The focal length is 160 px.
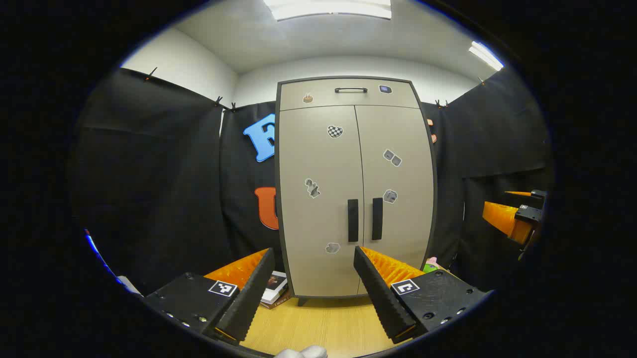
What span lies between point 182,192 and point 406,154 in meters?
1.049

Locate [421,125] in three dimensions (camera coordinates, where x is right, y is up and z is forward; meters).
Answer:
(0.362, 0.218, 0.432)

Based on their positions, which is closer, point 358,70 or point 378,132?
point 378,132

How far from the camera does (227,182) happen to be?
0.945m

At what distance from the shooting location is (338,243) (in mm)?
458

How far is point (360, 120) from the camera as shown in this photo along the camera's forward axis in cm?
46.3

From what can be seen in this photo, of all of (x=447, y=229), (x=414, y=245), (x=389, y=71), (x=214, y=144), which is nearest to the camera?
(x=414, y=245)

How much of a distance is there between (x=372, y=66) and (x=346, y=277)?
205.0 centimetres

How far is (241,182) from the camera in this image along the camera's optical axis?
951mm

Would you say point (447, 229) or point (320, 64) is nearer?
point (447, 229)

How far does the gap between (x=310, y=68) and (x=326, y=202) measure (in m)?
1.685

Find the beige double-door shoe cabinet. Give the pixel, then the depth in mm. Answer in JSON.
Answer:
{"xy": [356, 189], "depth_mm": 458}

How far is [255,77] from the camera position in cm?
137.0

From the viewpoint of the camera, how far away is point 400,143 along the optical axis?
0.454 metres

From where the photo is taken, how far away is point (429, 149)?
16.54 inches

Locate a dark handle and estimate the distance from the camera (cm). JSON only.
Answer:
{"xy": [351, 90], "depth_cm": 46.9}

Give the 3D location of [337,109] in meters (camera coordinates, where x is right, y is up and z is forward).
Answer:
(0.068, 0.268, 0.471)

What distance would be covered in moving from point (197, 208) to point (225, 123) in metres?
0.704

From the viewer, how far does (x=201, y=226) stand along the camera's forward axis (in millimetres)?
720
